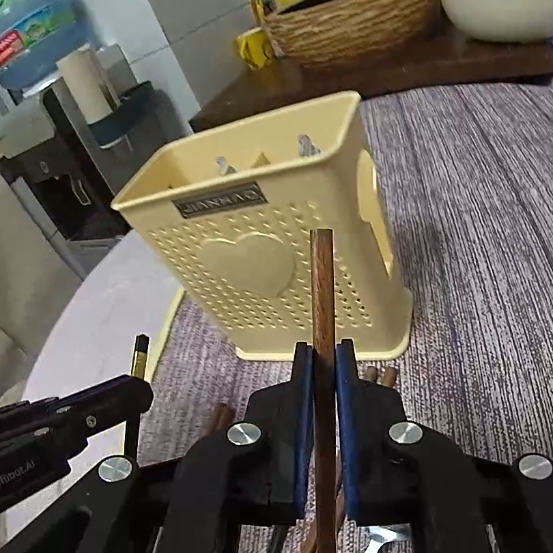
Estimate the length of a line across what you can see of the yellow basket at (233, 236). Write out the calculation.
True span ≈ 16.5 cm
Opposite edges: (229, 124), (290, 357)
Apparent span = sqrt((290 - 229)^2 + (357 - 124)^2) = 241 px
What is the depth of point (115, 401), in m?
0.166
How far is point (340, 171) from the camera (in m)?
0.180
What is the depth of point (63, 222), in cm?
102.8
